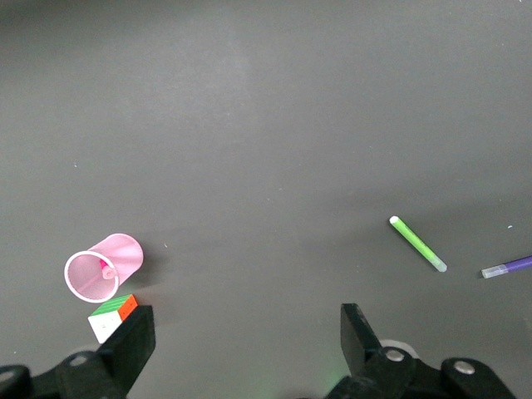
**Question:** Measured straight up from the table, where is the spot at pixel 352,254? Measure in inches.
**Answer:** about 0.0 inches

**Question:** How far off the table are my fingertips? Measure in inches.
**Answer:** about 15.6 inches

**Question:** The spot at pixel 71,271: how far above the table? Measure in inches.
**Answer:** about 3.5 inches

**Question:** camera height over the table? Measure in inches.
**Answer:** about 21.2 inches

